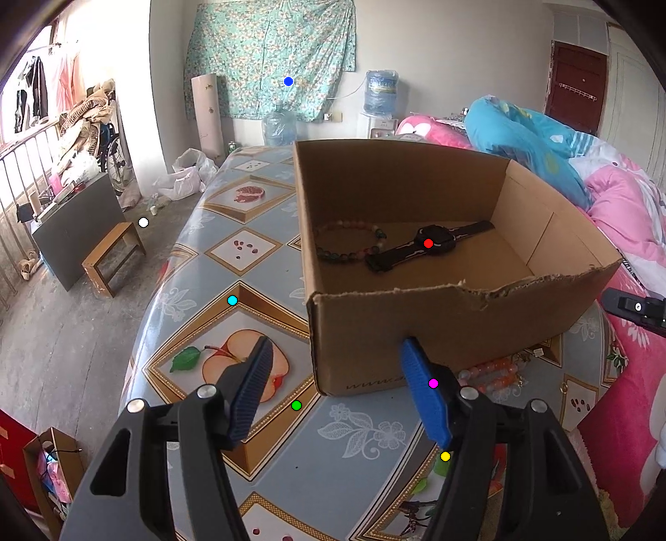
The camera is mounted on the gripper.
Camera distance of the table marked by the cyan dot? Roughly 9.3 inches
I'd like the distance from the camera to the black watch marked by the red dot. Roughly 11.0 inches
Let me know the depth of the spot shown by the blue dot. Roughly 62.1 inches
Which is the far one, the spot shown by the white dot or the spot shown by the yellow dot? The spot shown by the white dot
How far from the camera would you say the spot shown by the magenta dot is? Roughly 3.2 inches
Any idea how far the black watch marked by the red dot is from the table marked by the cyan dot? Roughly 8.7 inches
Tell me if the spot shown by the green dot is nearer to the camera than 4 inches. No
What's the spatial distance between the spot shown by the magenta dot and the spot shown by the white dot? Roughly 67.4 inches
